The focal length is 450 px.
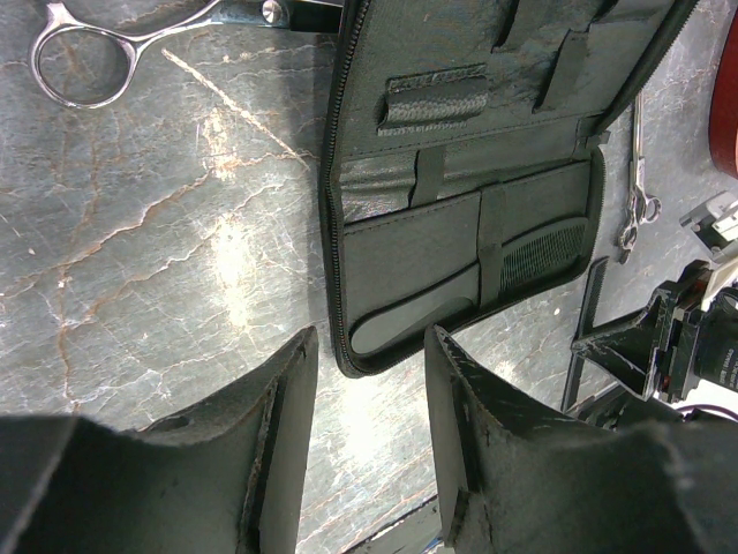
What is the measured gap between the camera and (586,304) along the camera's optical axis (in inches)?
16.15

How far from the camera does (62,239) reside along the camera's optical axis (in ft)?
0.498

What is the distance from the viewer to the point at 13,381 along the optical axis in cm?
16.0

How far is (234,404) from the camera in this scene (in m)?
0.084

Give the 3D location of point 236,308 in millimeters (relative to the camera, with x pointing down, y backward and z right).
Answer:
(13, -202, -62)

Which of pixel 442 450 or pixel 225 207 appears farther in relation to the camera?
pixel 225 207

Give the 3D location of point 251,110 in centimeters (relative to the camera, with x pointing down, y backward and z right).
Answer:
(-6.4, -17.2, -4.7)

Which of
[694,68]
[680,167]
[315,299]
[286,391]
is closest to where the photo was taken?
[286,391]

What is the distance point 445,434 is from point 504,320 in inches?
9.92

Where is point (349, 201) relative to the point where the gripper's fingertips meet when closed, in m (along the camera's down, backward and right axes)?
(-0.054, -0.056, -0.010)

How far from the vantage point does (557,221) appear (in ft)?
1.015

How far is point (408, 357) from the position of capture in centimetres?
26.6

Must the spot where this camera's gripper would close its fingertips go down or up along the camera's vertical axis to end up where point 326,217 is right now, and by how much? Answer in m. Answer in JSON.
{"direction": "up", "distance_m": 0.046}

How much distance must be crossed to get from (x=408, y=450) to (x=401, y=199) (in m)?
0.200

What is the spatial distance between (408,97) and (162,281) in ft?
0.403

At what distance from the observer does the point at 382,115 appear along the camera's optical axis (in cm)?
18.4

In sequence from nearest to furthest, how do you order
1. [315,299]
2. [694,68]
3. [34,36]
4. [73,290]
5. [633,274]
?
[34,36], [73,290], [315,299], [694,68], [633,274]

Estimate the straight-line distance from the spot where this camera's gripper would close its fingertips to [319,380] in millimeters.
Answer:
112

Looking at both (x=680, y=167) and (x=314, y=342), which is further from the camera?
(x=680, y=167)

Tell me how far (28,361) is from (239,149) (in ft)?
0.356

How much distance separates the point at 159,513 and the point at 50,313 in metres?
0.144

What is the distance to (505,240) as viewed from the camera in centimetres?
28.4

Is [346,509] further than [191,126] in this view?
Yes

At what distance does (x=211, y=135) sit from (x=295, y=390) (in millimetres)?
109

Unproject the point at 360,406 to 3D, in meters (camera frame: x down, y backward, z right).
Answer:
(0.080, -0.281, -0.010)

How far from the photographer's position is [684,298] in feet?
1.064

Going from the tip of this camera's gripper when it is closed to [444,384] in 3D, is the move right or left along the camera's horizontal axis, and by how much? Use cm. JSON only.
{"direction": "right", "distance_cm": 1.7}
